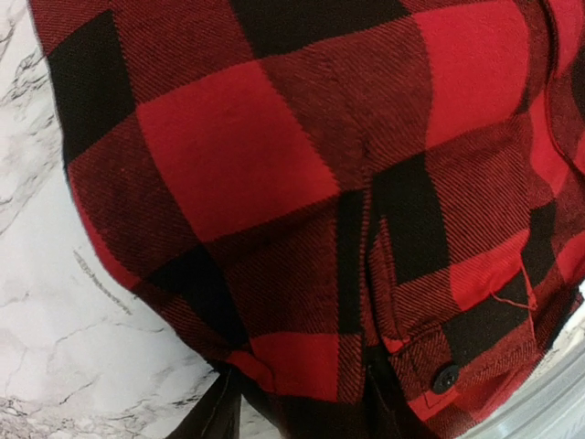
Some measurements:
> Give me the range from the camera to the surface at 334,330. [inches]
Roughly 2.8 inches from the viewpoint.
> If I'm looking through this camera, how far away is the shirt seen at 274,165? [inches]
2.5 inches or so.
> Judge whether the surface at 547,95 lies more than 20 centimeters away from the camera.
No.
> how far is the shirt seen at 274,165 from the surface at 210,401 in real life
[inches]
About 2.5 inches apart.
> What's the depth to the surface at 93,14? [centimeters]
Estimated at 6.0 centimeters.
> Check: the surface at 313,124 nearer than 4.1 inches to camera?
Yes.
